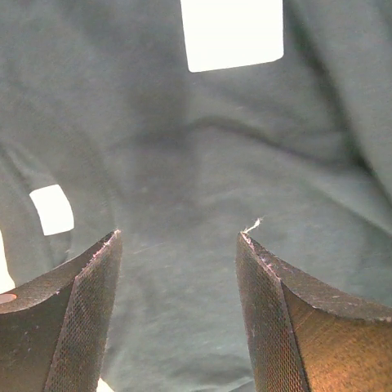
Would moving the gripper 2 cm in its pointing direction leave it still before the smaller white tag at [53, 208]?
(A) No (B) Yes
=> B
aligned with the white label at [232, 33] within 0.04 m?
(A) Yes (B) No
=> B
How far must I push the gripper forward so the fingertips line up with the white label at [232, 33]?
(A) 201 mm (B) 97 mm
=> B
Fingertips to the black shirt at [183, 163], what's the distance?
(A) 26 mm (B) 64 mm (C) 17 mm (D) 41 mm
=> B
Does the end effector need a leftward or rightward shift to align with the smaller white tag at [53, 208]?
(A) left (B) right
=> A
